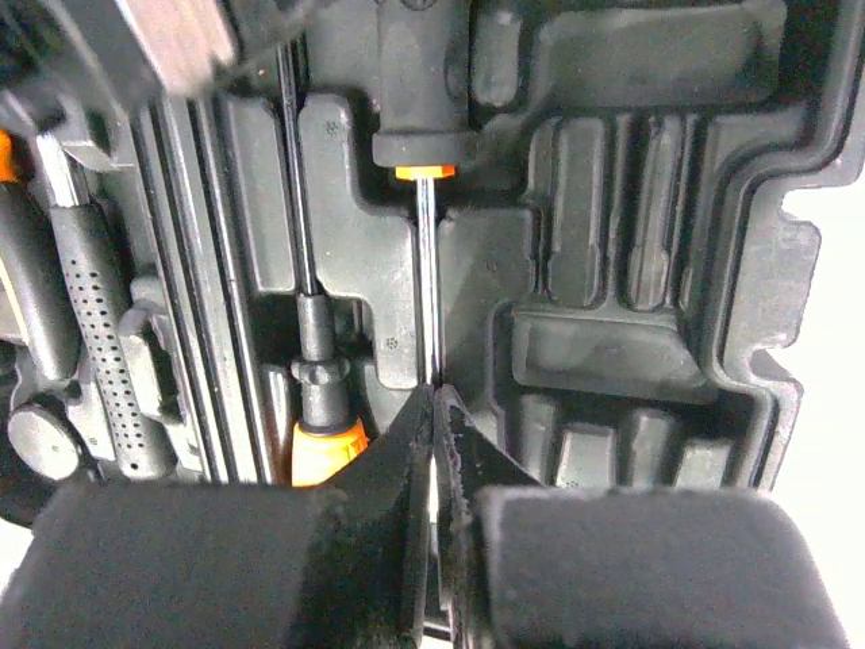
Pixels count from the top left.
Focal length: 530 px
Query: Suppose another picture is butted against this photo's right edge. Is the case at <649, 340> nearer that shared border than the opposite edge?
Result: yes
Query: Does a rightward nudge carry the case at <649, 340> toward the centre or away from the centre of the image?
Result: away from the centre
